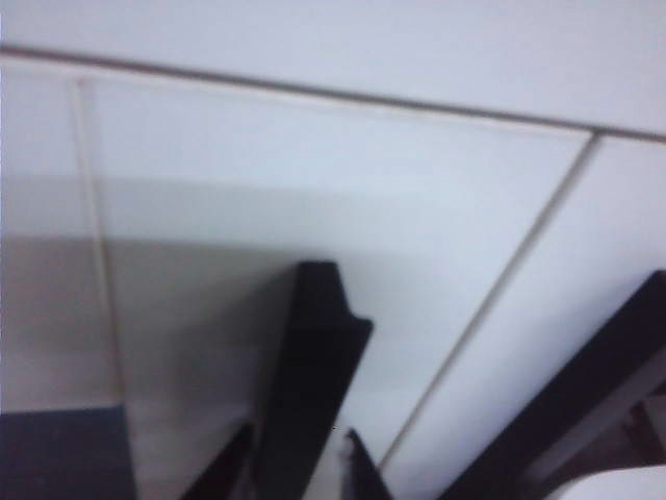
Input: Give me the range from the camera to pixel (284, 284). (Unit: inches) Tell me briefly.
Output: The image puts pixel (284, 284) at a depth of 3 inches.
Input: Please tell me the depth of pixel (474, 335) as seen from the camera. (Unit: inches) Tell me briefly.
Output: The depth at pixel (474, 335) is 4 inches.
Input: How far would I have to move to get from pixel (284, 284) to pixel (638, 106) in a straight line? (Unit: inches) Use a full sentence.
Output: Measured point to point, pixel (284, 284) and pixel (638, 106) are 2 inches apart.
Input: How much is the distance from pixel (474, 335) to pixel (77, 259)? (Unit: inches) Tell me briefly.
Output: Straight-line distance, pixel (474, 335) to pixel (77, 259): 3 inches.
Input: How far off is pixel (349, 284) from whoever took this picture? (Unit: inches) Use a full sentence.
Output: Relative to the camera, pixel (349, 284) sits at a depth of 3 inches.
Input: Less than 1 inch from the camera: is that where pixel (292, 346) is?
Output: No
